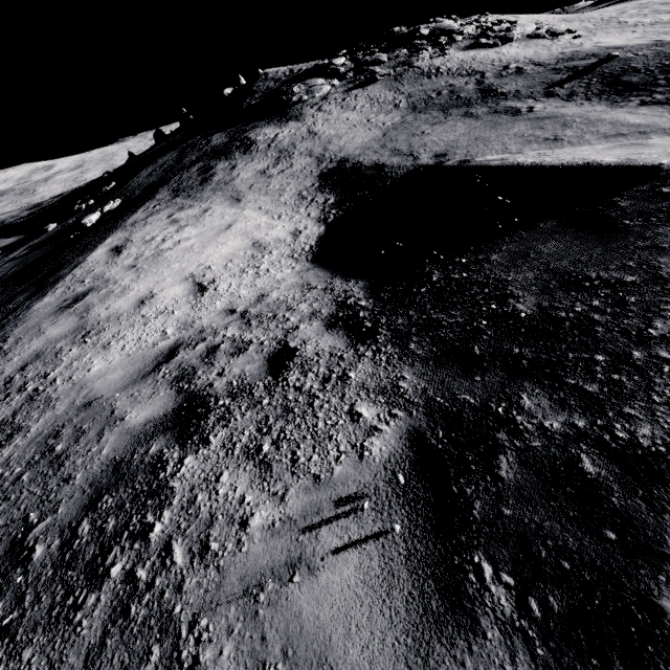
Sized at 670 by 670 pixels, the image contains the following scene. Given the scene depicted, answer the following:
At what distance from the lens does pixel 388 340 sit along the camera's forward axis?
3795 millimetres

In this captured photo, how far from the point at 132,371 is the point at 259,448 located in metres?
2.87

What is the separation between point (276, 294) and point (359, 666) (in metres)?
5.28

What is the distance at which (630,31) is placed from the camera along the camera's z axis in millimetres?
17938

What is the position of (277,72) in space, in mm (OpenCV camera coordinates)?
(-4854, -22310, 28500)

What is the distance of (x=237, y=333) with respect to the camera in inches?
194

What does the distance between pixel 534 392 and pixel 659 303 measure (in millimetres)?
1289

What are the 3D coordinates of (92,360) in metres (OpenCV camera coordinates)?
(-3.69, 0.39, 5.09)

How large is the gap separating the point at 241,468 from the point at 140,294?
5570 millimetres

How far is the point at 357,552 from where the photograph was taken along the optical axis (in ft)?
6.10

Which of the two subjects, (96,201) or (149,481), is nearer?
(149,481)

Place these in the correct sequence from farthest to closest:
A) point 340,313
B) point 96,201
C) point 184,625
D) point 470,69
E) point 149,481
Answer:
point 96,201
point 470,69
point 340,313
point 149,481
point 184,625

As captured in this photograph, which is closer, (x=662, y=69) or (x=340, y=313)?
(x=340, y=313)

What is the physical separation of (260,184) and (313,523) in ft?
40.3

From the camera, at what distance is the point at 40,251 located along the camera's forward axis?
15352 mm

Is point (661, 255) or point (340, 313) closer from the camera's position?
point (661, 255)

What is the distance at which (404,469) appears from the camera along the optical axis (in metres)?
2.26

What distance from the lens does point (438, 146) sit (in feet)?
35.7

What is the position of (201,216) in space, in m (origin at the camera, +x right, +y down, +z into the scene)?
(-4.25, -3.79, 10.67)

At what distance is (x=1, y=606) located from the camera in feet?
7.41

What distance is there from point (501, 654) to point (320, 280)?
554cm

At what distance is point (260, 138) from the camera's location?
1688 cm

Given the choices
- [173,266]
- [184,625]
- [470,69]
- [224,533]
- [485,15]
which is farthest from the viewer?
[485,15]
